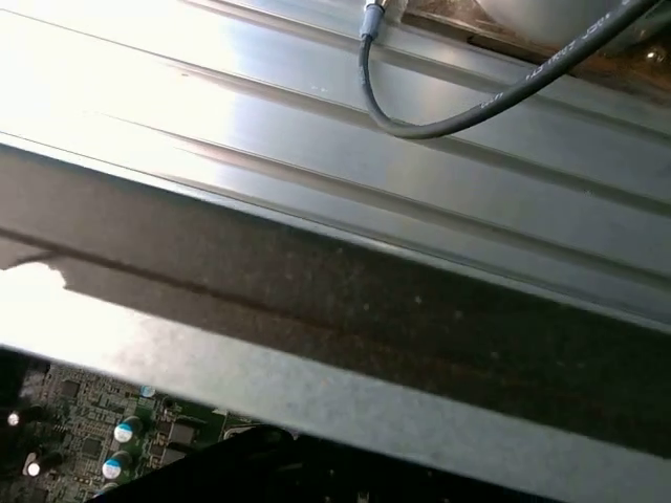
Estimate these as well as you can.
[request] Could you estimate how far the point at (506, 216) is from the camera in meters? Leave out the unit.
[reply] 0.226
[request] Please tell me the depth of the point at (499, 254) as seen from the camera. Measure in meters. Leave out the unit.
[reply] 0.224
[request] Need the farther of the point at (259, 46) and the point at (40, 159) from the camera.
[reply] point at (259, 46)
